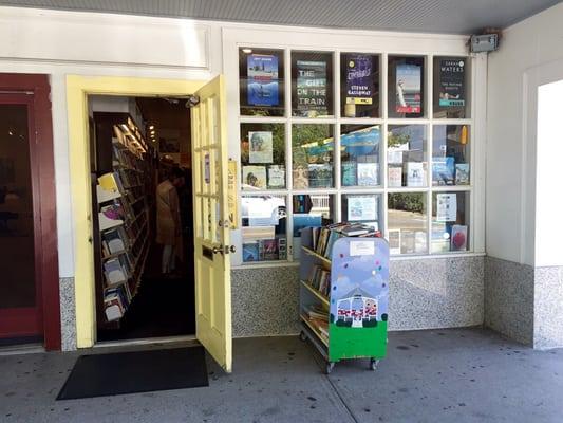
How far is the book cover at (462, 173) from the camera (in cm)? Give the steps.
Edges: (462, 163), (462, 184)
True size ≈ 21.9 cm
Size in pixels = 184 - 163 = 21 px
Focal length ≈ 470 px
Distance from the camera = focal length × true size / size in pixels = 470 × 21.9 / 21 = 490.1 cm
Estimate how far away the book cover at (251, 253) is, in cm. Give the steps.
Edges: (250, 242), (250, 262)
True size ≈ 18.4 cm
Size in pixels = 262 - 242 = 20 px
Distance from the camera = focal length × true size / size in pixels = 470 × 18.4 / 20 = 432.4 cm
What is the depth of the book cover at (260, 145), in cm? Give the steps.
Edges: (260, 131), (260, 163)
True size ≈ 30.2 cm
Size in pixels = 163 - 131 = 32 px
Distance from the camera = focal length × true size / size in pixels = 470 × 30.2 / 32 = 443.6 cm
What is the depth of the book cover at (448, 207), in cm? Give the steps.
Edges: (446, 193), (446, 222)
True size ≈ 29.5 cm
Size in pixels = 222 - 193 = 29 px
Distance from the camera = focal length × true size / size in pixels = 470 × 29.5 / 29 = 478.1 cm
